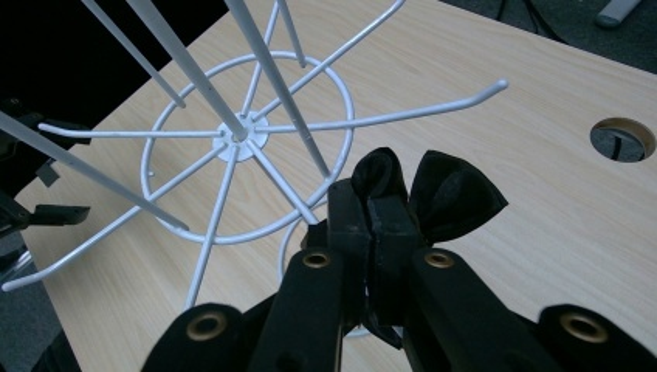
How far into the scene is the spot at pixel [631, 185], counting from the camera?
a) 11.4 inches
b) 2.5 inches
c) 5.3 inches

a)

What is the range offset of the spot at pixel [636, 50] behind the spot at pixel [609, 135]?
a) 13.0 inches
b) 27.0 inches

b)

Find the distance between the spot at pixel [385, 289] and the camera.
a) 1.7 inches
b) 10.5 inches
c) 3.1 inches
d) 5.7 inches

c)

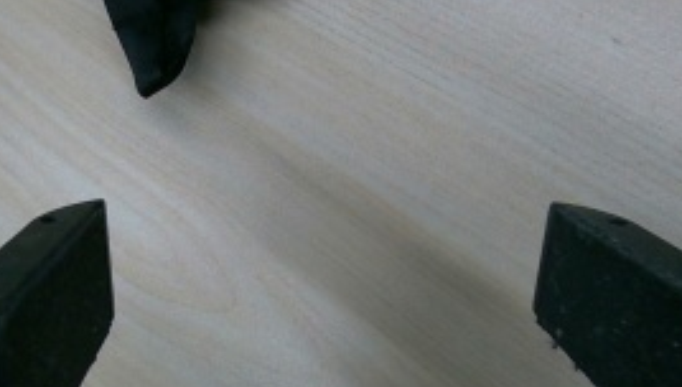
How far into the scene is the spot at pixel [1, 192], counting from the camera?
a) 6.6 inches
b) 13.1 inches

a)

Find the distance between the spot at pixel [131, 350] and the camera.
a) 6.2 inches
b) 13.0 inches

a)

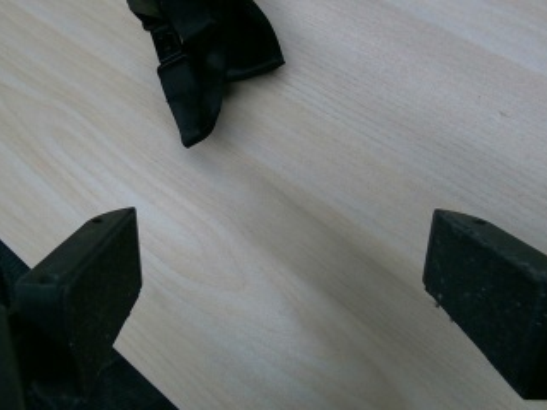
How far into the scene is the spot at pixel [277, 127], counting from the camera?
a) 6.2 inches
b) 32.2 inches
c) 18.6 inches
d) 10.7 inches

a)

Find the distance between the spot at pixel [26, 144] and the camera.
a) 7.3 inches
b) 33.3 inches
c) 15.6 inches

a)

